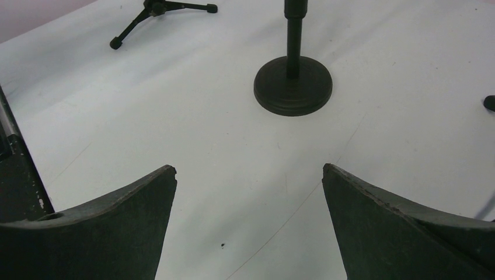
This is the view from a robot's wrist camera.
left or right for the black stand at (293, 81)
Reply in plain English.
Answer: It's right for the black stand at (293, 81).
Estimate how much forward motion is left before the fingertips draw even with the black stand at (293, 81). In inches, please. Reply in plain English.
Answer: 7.8 inches forward.
